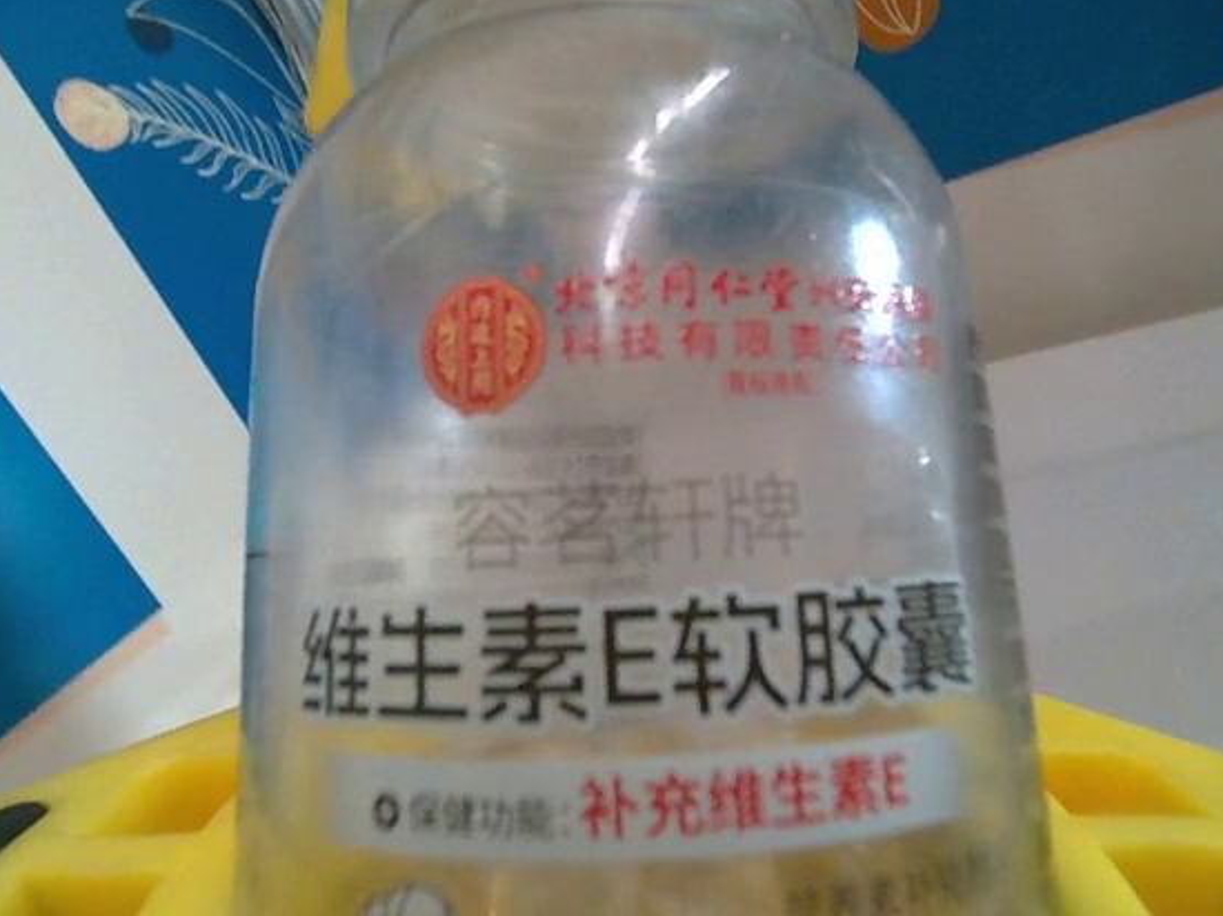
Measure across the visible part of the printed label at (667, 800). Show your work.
Physical size ~ 3.6 cm
Endpoints: (334, 815), (963, 788)
Size in pixels = sqrt((963 - 334)**2 + (815 - 788)**2) = 630 px
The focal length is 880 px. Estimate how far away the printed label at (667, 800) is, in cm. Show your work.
Distance from the camera = focal length * physical size / size in pixels = 880 * 3.6 / 630 = 5.0 cm
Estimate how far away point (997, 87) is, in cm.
61.4
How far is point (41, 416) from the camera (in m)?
0.549
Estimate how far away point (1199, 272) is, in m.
0.612
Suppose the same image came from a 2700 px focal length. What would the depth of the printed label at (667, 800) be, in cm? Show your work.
Distance from the camera = focal length * physical size / size in pixels = 2700 * 3.6 / 630 = 15.4 cm
